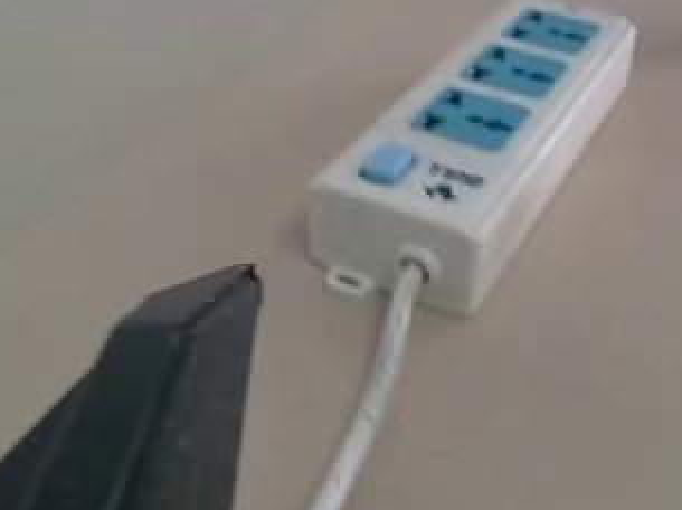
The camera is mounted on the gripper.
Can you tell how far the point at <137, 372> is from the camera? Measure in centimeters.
Somewhere near 7.3 cm.

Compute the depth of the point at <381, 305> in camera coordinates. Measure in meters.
0.280 m, roughly.

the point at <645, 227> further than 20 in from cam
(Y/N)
N.

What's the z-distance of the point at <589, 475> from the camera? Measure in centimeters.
About 22.8 cm from the camera.

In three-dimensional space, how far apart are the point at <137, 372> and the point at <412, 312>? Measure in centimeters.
The distance is about 20.8 cm.

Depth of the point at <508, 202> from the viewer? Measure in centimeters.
I'd estimate 26.0 cm.

